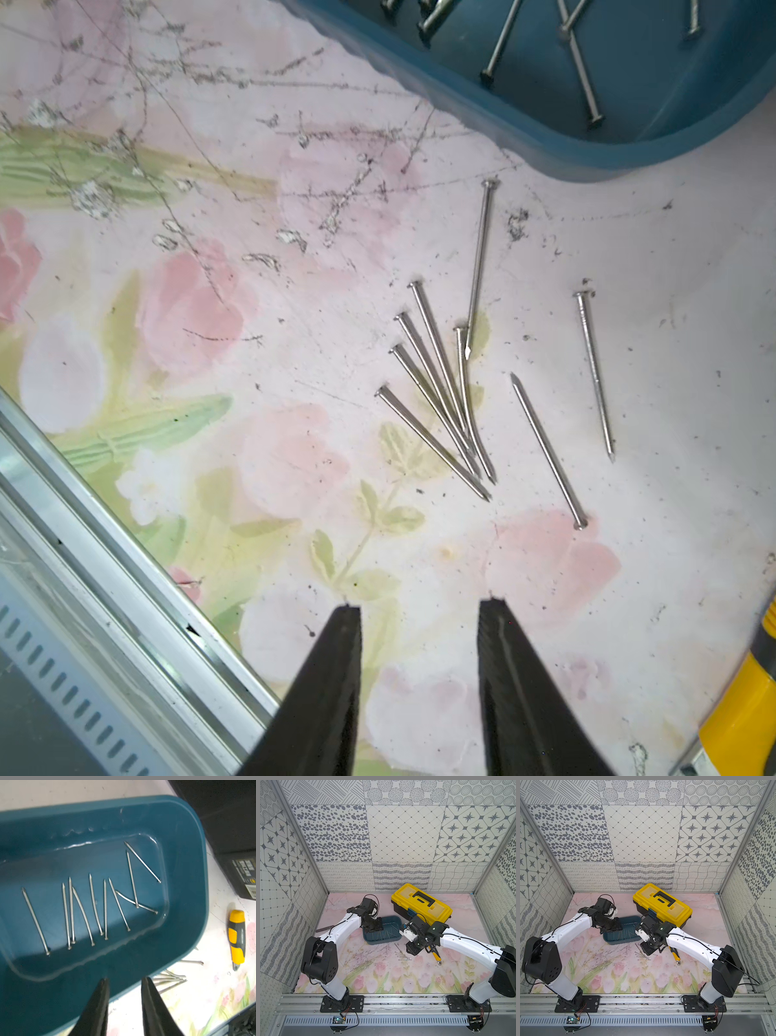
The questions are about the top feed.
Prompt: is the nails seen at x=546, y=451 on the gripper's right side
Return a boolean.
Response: True

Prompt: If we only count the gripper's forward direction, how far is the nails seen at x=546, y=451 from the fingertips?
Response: 108mm.

